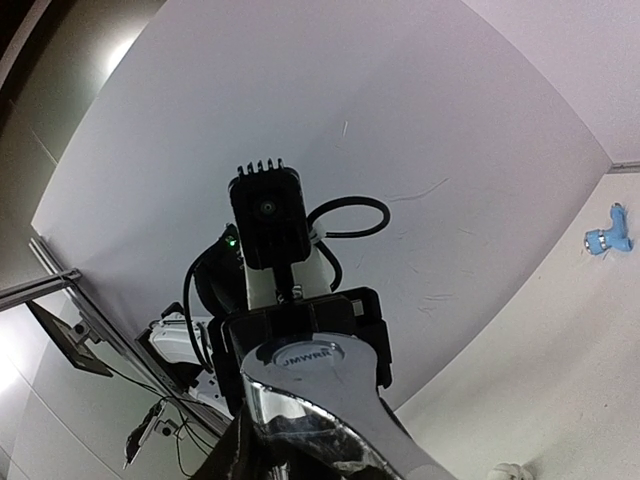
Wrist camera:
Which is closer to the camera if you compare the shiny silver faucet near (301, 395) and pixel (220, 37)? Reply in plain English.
The shiny silver faucet near (301, 395) is closer.
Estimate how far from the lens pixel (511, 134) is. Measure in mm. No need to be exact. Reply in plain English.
Maybe 565 mm.
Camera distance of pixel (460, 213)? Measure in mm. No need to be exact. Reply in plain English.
It's about 596 mm away.
